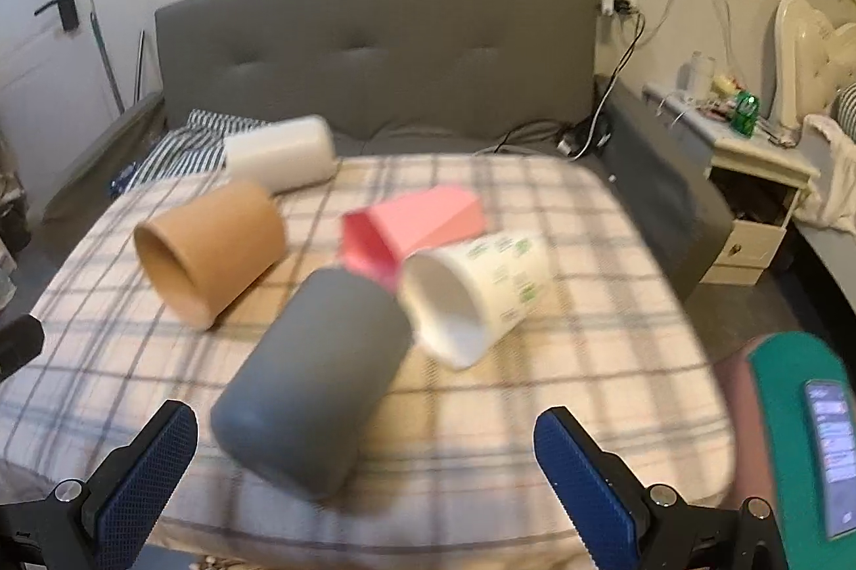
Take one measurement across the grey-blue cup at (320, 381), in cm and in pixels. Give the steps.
Physical span ≈ 6.0 cm
Endpoints: (259, 342), (371, 414)
Apparent span = √((371 - 259)² + (414 - 342)²) = 133 px
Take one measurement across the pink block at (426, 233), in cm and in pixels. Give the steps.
Physical span ≈ 11.0 cm
Endpoints: (343, 261), (483, 215)
Apparent span = √((483 - 343)² + (261 - 215)²) = 147 px
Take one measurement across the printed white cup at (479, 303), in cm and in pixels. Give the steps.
Physical span ≈ 5.8 cm
Endpoints: (465, 242), (490, 347)
Apparent span = √((490 - 465)² + (347 - 242)²) = 108 px
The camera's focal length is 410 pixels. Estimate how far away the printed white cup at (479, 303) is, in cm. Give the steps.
Distance = focal length × physical span / apparent span = 410 × 5.8 / 108 = 22.0 cm
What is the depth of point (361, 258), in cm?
29.9
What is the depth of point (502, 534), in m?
0.16
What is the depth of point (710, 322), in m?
0.80
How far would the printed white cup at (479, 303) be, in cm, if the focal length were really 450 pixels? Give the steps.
Distance = focal length × physical span / apparent span = 450 × 5.8 / 108 = 24.2 cm
